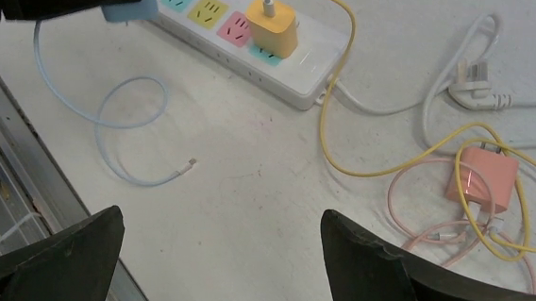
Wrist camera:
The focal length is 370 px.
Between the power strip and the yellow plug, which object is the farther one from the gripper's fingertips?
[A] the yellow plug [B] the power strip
B

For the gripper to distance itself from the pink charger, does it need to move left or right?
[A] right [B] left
B

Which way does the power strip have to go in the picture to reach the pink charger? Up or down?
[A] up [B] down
B

